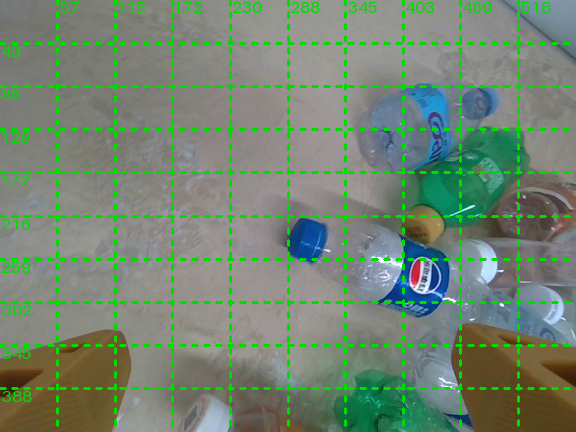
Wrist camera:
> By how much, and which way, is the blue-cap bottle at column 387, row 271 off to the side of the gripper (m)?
right 0.070
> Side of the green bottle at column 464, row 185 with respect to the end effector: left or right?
right
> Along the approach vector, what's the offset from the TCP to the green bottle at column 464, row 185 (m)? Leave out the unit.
0.204
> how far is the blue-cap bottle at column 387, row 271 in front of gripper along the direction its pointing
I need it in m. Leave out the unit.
0.132
